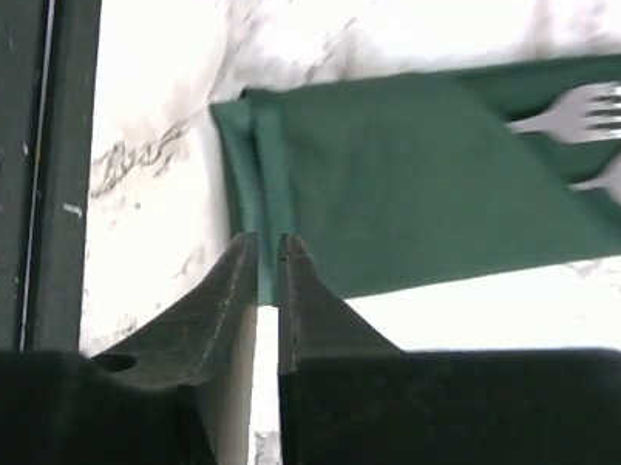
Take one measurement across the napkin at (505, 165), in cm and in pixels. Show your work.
Actual span: about 7.7 cm
Edges: (495, 66), (516, 269)
Span in pixels = sqrt((516 - 495)^2 + (269 - 66)^2) = 204 px
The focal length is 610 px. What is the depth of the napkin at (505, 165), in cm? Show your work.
Depth = focal length * actual span / span in pixels = 610 * 7.7 / 204 = 23.0 cm
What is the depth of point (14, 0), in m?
0.204
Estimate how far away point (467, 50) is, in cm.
23.4
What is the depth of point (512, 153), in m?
0.222
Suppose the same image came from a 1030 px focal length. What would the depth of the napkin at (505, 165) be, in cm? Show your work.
Depth = focal length * actual span / span in pixels = 1030 * 7.7 / 204 = 38.9 cm
